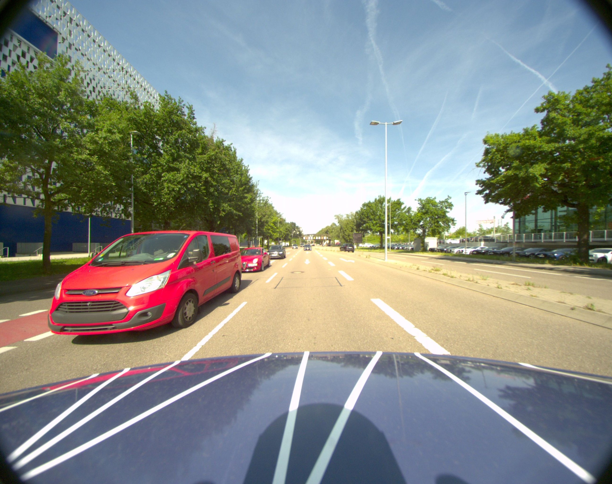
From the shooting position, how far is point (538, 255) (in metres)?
19.7

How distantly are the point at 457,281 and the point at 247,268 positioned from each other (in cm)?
937

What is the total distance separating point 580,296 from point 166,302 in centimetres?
1102

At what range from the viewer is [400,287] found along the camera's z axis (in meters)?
7.69

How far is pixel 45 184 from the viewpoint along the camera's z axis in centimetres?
1382

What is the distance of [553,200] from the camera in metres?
16.0

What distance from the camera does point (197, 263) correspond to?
434 cm

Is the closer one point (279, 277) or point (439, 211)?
point (279, 277)

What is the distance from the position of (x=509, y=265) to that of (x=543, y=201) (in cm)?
586

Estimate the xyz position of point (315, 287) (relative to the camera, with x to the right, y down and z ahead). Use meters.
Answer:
(0.30, 1.65, 8.14)

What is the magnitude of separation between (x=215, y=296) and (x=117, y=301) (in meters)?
2.31

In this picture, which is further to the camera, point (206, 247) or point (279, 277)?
point (279, 277)

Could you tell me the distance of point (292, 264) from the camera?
17403mm

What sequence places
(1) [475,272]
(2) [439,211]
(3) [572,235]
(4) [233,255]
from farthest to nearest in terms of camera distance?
(2) [439,211], (3) [572,235], (1) [475,272], (4) [233,255]

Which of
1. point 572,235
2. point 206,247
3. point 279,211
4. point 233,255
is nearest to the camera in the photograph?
point 206,247

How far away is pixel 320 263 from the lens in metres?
17.6

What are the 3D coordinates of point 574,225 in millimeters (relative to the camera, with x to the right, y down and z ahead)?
(19219, -1361, 15433)

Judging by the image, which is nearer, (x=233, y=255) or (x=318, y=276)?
(x=233, y=255)

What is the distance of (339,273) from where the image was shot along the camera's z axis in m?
12.0

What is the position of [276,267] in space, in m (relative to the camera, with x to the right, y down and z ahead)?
(-2.30, 1.68, 15.89)

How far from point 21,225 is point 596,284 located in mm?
42063

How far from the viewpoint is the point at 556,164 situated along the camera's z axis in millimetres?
14259

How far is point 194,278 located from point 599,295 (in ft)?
38.3
